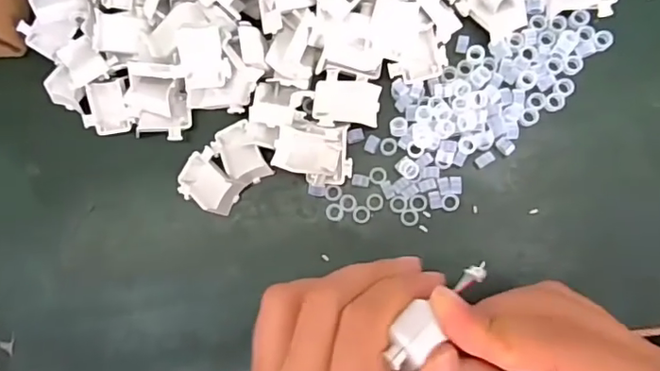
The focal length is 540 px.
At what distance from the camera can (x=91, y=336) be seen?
0.290 metres

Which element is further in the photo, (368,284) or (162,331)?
(162,331)

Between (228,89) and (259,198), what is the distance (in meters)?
0.060

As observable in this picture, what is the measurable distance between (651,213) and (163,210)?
0.247 meters

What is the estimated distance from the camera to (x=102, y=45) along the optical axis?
285 mm

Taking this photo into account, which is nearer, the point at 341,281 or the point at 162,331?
the point at 341,281

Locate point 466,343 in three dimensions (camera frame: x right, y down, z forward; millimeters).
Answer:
(47, 55, 190)

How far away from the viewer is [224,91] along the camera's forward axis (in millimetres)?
271

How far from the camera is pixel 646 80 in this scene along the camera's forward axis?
0.275m

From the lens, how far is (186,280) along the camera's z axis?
289mm

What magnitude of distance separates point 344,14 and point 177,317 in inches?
7.00

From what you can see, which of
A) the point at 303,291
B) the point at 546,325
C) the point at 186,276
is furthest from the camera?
the point at 186,276

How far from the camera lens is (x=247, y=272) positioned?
286mm

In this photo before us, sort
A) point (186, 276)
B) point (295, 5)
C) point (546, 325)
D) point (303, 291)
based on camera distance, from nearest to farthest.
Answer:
point (546, 325) < point (303, 291) < point (295, 5) < point (186, 276)

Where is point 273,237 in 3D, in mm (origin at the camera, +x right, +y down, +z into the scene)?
(-30, 28, 287)

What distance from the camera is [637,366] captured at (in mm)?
177

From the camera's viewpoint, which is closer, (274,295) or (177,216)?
(274,295)

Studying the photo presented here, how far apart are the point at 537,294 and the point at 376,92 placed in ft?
0.420

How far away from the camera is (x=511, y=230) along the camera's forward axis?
0.891 feet

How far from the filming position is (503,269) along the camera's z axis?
0.885ft

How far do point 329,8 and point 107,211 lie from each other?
0.542 ft

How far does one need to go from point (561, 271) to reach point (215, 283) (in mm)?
174

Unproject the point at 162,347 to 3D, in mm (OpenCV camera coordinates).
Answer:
(-89, 86, 284)
